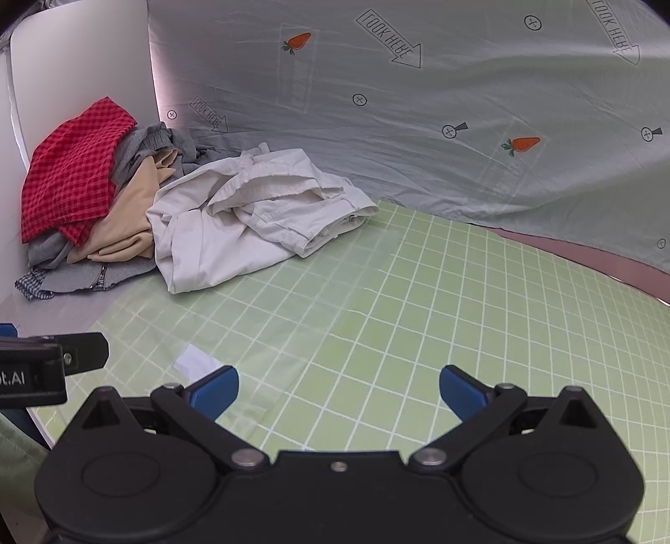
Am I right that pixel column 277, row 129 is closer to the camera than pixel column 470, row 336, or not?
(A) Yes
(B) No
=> B
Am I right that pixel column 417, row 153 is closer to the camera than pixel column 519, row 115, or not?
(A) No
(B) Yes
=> A
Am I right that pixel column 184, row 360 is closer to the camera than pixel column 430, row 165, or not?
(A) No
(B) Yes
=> B
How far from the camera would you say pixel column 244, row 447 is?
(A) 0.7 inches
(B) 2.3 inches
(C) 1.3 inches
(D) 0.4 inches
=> B
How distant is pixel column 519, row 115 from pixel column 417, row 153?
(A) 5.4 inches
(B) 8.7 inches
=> B
